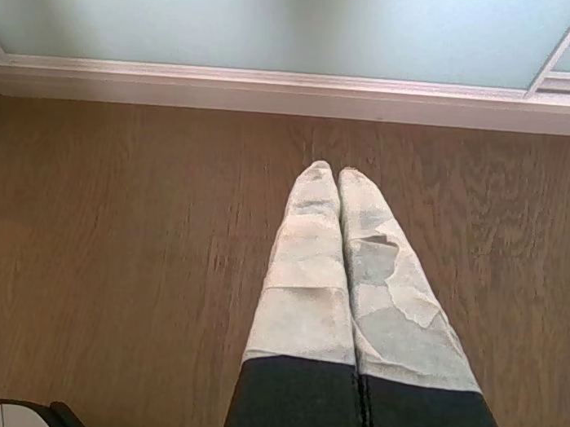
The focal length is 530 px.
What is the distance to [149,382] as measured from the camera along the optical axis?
0.693m

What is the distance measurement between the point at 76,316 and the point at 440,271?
522 mm

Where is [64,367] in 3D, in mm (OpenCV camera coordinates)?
(-294, 205, 696)

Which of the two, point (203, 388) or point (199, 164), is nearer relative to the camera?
point (203, 388)

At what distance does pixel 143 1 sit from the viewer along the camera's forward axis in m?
0.677

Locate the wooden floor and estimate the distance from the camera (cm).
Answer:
[6,257], 75.2 cm

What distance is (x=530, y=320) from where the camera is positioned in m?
0.743

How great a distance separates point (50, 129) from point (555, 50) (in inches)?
29.97

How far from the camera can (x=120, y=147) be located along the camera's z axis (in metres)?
0.827

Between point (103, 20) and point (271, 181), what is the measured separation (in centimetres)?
33.0

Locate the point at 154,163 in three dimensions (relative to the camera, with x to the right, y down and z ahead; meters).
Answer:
(-0.203, -0.079, 0.817)

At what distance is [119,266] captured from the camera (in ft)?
2.466

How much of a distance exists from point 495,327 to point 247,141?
1.521ft

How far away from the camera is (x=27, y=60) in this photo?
0.804 meters

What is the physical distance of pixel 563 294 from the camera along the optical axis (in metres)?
0.759

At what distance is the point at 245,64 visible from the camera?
78.4 centimetres
